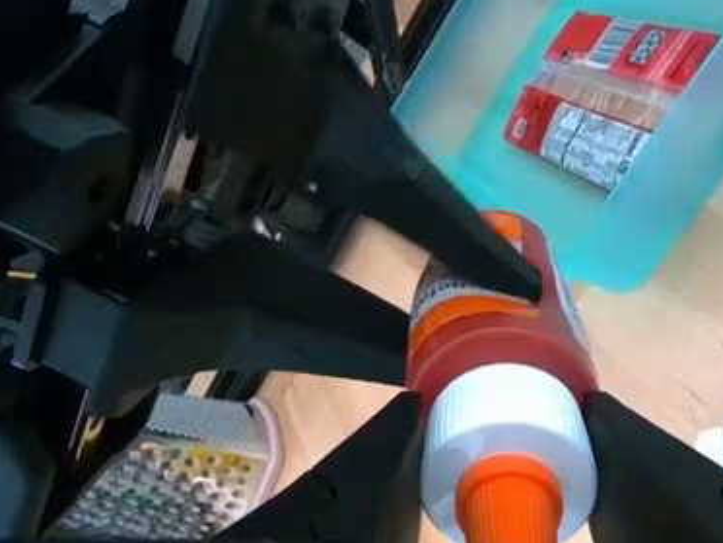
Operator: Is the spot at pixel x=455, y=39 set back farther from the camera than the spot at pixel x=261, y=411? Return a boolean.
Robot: false
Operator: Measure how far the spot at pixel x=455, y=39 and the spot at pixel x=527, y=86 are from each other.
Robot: 2.9 inches
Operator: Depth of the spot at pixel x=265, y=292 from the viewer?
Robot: 5.7 inches
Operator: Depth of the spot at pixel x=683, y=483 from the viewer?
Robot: 2.6 inches
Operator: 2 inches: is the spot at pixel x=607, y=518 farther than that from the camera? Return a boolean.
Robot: true
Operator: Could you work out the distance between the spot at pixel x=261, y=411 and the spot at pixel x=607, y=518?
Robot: 22.5 inches
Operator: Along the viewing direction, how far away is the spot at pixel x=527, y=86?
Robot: 17.8 inches
